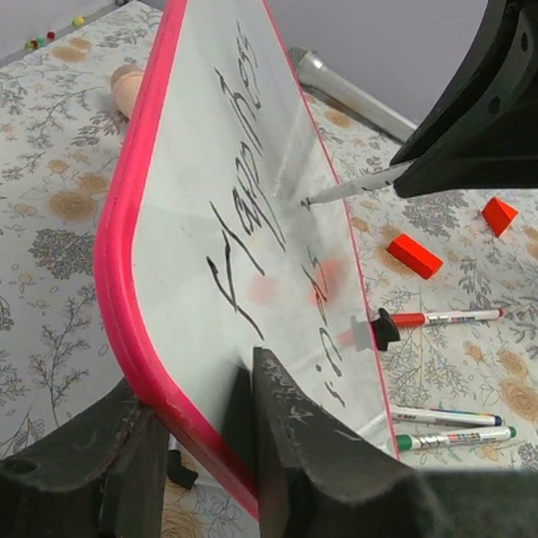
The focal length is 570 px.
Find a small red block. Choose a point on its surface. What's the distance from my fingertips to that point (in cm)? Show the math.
Where the fingertips would meet: pixel (208, 363), depth ≈ 14.9 cm
Small red block: pixel (413, 255), depth ≈ 55.4 cm
Ahead = object depth - fingertip depth = 55.4 - 14.9 = 40.5 cm
Right of the fingertips ≈ 19.5 cm
Down from the fingertips ≈ -5.4 cm
Distance = √(ahead² + right² + down²) = √(40.5² + 19.5² + (-5.4)²) = 45.3 cm
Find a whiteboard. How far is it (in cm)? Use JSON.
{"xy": [228, 271], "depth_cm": 15.9}
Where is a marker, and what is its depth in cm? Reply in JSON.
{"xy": [463, 437], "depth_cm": 41.2}
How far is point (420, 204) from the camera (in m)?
0.658
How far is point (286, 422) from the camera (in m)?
0.093
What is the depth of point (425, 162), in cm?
29.8
